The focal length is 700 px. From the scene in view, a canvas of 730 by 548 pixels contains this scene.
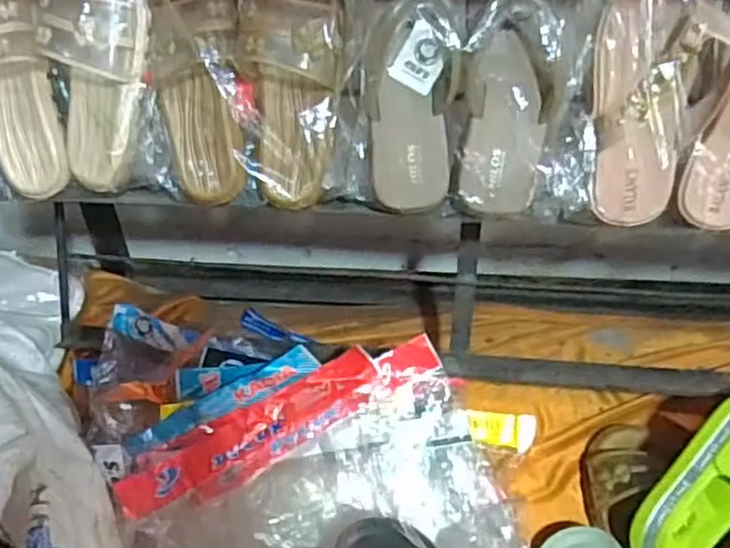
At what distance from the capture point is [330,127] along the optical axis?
0.65 metres

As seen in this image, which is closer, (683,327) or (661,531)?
(661,531)

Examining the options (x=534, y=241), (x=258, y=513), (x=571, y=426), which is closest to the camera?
(x=258, y=513)

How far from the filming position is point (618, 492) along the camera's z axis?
2.705ft

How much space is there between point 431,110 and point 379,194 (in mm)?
88

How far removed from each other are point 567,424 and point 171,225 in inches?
26.40

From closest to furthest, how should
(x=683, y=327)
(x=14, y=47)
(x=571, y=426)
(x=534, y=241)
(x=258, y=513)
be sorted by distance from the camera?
(x=14, y=47) < (x=258, y=513) < (x=571, y=426) < (x=683, y=327) < (x=534, y=241)

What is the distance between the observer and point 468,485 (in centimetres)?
75.8

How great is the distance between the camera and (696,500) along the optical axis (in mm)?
771

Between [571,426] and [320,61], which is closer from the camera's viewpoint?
[320,61]

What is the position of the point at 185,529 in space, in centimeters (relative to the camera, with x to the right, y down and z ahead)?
(-19.0, 26.8, 70.3)

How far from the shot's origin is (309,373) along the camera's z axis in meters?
0.76

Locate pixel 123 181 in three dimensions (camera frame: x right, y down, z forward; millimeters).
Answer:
(-237, -90, 658)

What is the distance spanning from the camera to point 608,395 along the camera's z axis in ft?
3.16

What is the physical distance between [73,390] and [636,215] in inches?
27.86

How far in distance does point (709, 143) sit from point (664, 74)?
0.07 m

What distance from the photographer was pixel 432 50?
2.092ft

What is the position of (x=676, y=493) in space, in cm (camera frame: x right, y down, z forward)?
(31.1, 22.6, 75.8)

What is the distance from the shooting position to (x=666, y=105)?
0.64 meters

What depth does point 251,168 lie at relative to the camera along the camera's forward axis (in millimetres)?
671

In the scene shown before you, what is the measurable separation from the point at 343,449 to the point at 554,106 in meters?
0.40

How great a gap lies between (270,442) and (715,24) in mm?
553

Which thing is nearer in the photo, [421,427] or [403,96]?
[403,96]
